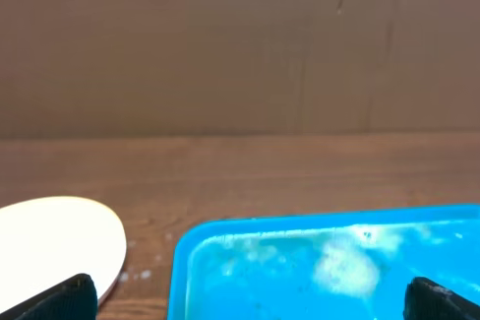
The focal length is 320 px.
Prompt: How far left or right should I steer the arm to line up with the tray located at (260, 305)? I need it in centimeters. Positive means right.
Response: +0.8

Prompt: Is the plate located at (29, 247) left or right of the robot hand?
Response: left

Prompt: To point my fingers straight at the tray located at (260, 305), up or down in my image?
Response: down

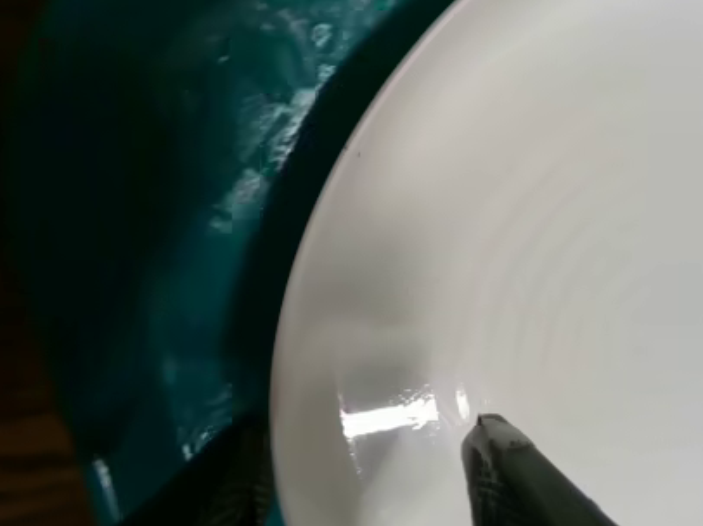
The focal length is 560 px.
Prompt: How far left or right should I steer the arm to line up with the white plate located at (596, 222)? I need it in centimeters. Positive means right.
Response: +4.6

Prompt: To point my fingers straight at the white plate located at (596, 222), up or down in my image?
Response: up

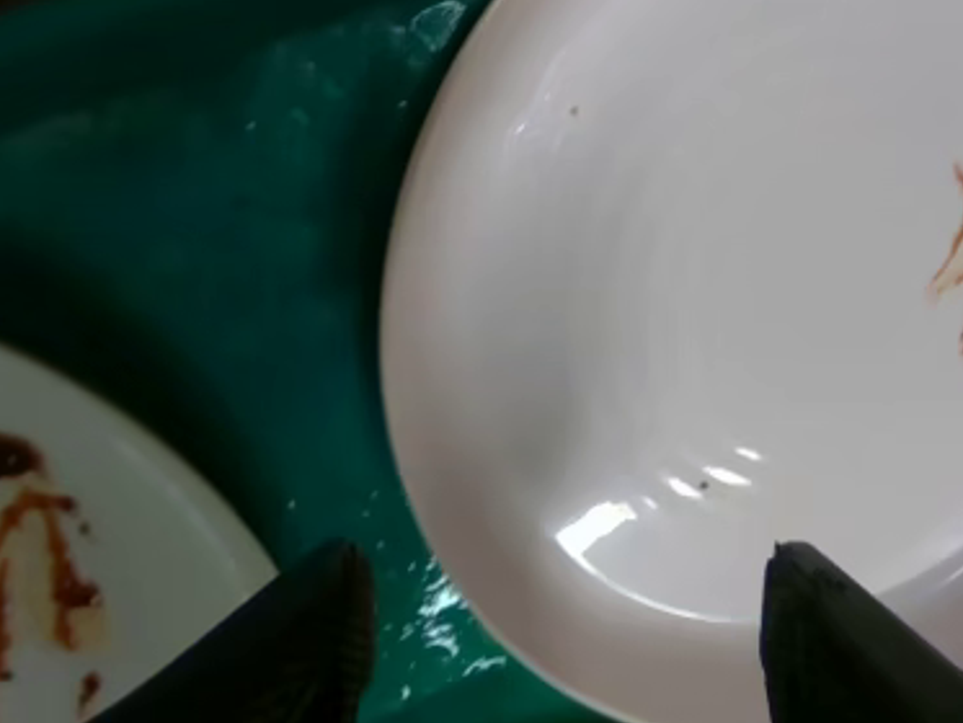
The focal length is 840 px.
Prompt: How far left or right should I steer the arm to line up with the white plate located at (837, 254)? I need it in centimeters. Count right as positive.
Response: +5.6

